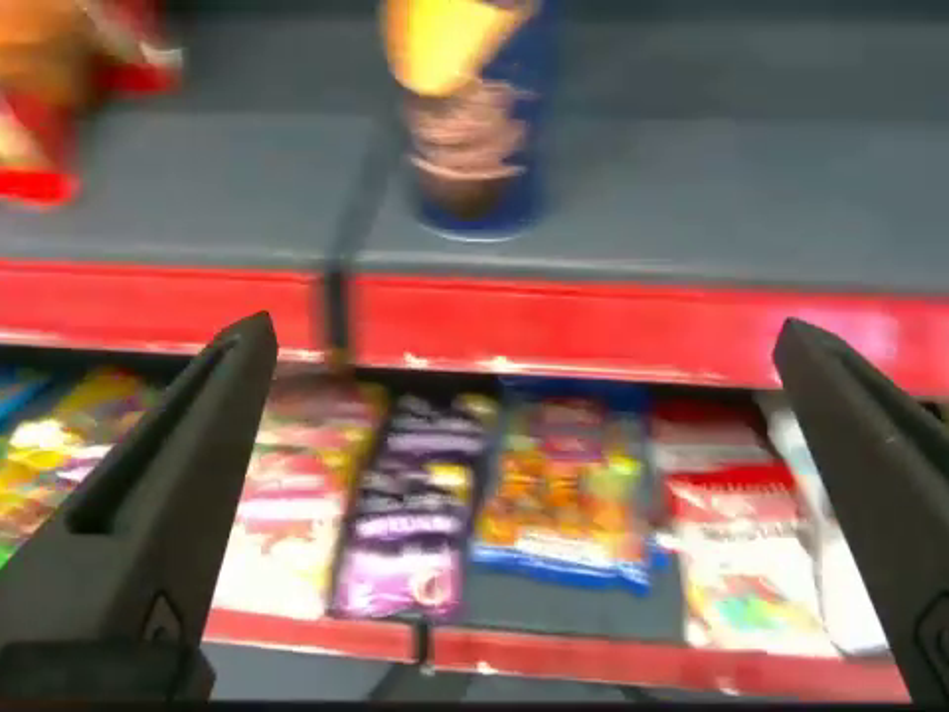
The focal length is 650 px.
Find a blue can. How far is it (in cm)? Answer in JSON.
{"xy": [467, 46], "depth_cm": 23.0}
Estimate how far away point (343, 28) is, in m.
0.476
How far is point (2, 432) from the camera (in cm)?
74.6
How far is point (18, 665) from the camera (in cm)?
6.1
